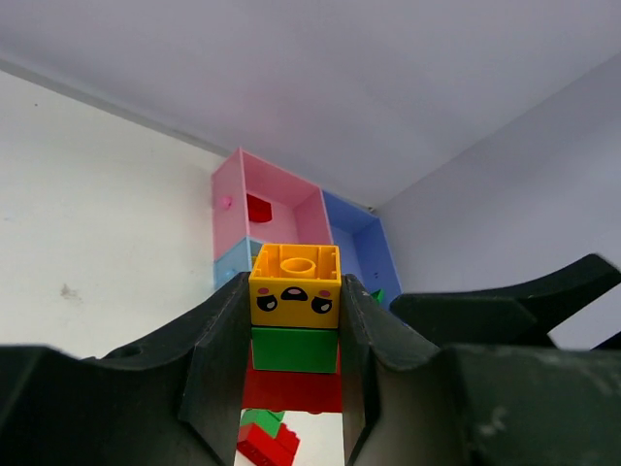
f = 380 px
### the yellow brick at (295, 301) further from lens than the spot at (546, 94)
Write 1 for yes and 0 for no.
0

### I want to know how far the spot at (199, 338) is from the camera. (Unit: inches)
The spot at (199, 338) lies at roughly 3 in from the camera.

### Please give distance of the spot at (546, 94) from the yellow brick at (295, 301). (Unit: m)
The distance from the spot at (546, 94) to the yellow brick at (295, 301) is 0.79 m.

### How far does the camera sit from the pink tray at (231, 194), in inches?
In this image, the depth of the pink tray at (231, 194) is roughly 20 in.

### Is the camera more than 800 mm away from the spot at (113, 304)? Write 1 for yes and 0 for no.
0

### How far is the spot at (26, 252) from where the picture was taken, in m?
Looking through the camera, the spot at (26, 252) is about 0.35 m away.

